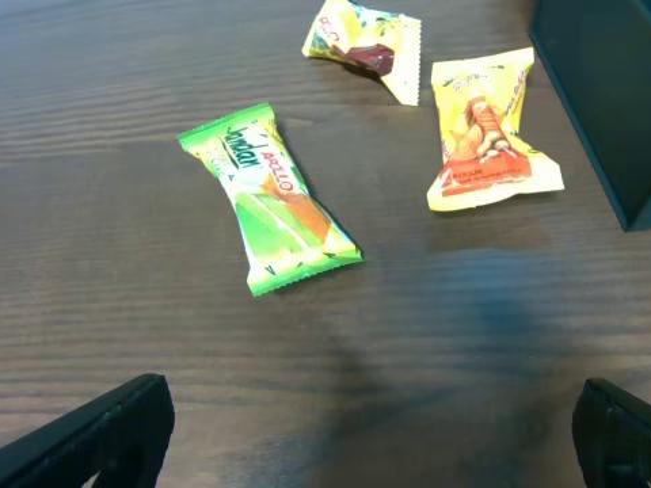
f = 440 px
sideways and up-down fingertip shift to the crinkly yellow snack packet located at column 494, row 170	6.2 cm to the right, then 1.0 cm up
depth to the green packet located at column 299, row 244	21.2 cm
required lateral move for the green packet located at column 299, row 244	Left
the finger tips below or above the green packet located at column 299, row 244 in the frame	Below
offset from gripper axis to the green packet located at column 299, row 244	3.3 cm to the left, then 2.1 cm down
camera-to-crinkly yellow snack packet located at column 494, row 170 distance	21.6 cm
